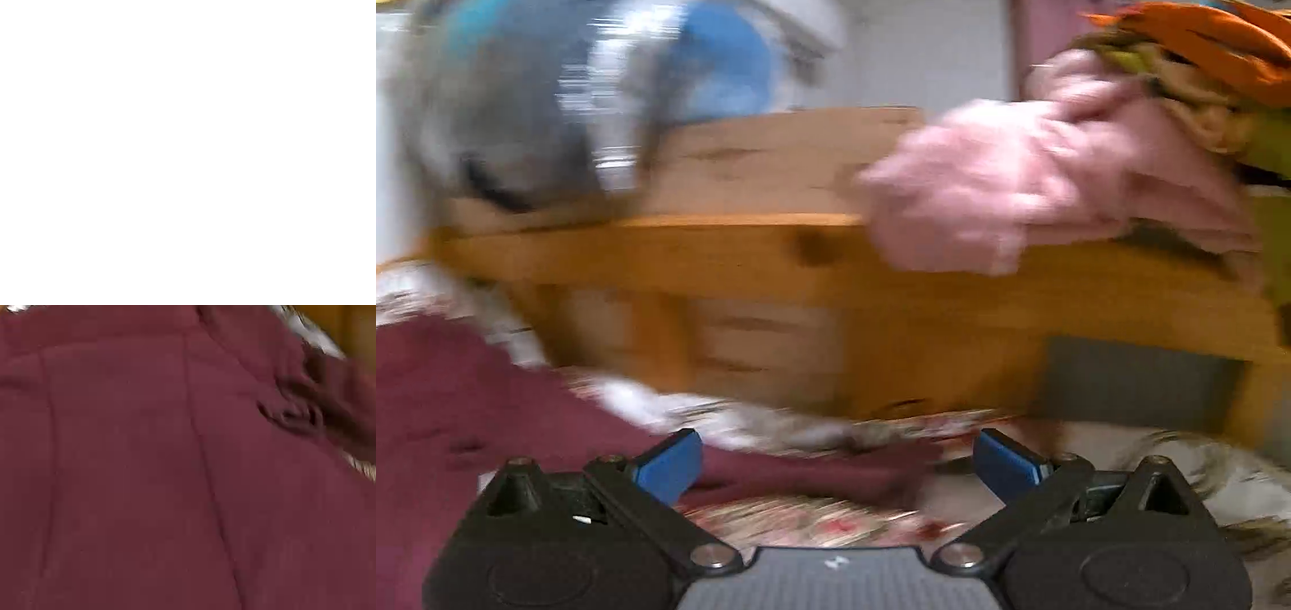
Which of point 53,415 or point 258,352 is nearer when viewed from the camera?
point 53,415

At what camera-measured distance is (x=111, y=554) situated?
0.798 ft

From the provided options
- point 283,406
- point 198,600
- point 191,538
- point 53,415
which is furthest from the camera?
point 283,406

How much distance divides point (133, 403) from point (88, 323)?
118 millimetres

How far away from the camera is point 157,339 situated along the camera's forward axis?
373 mm

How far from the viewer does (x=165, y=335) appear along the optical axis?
0.379 m

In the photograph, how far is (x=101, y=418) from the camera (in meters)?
0.324

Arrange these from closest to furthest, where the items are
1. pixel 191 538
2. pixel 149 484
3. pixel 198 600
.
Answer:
pixel 198 600 → pixel 191 538 → pixel 149 484

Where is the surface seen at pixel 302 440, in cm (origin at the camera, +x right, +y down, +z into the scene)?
(9.7, -1.7, 32.8)

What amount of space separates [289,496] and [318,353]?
20.8 cm

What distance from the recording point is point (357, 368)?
0.377m

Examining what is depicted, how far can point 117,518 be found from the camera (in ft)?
0.871

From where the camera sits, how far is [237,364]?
382mm

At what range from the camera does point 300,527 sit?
0.821ft

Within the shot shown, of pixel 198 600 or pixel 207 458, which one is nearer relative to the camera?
pixel 198 600

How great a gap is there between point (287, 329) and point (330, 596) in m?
0.299

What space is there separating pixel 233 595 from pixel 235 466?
0.098 m

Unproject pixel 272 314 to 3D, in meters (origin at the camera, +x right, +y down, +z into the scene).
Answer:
(0.095, -0.160, 0.413)

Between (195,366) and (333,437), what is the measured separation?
5.49 inches

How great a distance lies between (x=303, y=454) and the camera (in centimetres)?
30.3

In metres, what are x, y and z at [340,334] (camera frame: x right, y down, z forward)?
(0.190, -0.158, 0.451)

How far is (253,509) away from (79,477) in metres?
0.130

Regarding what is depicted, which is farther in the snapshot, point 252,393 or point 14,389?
point 252,393
